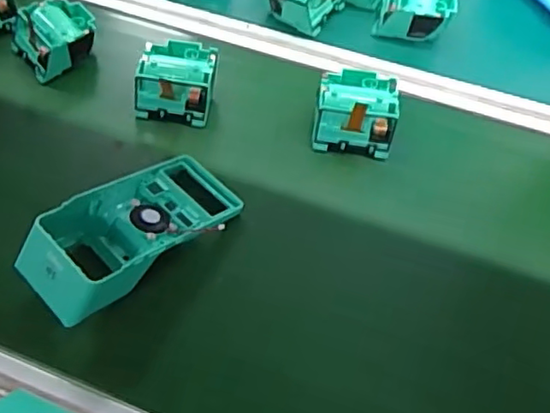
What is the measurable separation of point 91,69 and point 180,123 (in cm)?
13.1

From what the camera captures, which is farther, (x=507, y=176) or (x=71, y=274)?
(x=507, y=176)

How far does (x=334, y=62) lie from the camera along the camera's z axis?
25.65 inches

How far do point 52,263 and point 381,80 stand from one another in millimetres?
363

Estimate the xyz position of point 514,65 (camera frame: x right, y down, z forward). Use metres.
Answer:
(0.266, -0.158, 0.728)

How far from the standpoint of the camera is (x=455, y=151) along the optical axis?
61.4 cm

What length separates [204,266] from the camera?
51.3 cm

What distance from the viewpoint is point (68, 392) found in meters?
0.440

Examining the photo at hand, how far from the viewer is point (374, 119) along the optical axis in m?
0.596

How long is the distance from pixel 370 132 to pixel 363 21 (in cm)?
19.4

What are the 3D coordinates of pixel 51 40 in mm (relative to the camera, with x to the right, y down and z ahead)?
(-232, -173, 611)

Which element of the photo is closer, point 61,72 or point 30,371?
point 30,371

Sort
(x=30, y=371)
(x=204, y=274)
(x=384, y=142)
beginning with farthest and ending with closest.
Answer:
1. (x=384, y=142)
2. (x=204, y=274)
3. (x=30, y=371)

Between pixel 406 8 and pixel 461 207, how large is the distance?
0.229m

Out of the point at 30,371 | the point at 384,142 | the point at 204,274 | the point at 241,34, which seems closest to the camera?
the point at 30,371

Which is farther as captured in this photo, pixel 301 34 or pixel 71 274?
pixel 301 34

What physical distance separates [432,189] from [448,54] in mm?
199

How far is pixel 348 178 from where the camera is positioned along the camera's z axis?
0.603 meters

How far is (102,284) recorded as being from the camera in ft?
1.457

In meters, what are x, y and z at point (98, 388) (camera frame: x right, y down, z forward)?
(-0.136, 0.140, 0.452)

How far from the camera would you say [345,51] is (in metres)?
0.687

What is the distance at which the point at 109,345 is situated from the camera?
46.0 centimetres

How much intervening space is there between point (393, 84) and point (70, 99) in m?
0.345
